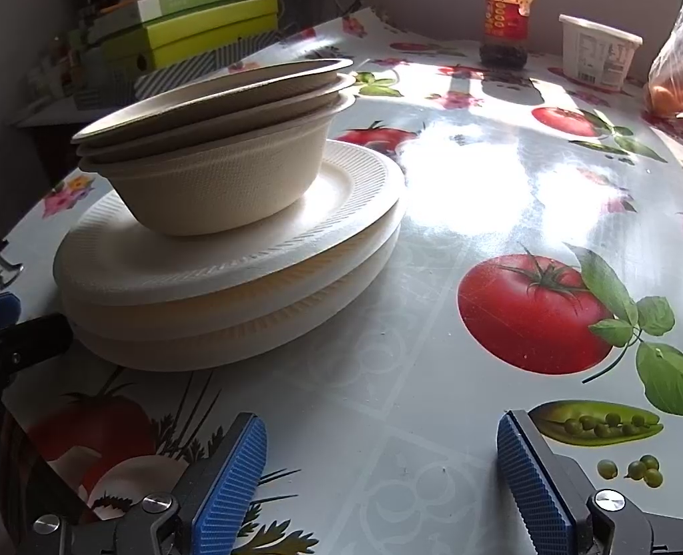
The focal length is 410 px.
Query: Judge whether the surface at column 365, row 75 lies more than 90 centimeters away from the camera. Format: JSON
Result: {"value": false}
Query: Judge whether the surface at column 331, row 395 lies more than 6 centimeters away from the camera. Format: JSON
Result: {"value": true}
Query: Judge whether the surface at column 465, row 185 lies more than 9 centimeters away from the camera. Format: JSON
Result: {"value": true}
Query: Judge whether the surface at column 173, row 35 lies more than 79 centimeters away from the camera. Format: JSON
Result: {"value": false}
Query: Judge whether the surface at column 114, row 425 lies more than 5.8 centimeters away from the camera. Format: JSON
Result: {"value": true}
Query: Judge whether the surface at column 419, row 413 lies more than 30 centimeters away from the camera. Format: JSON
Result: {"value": false}
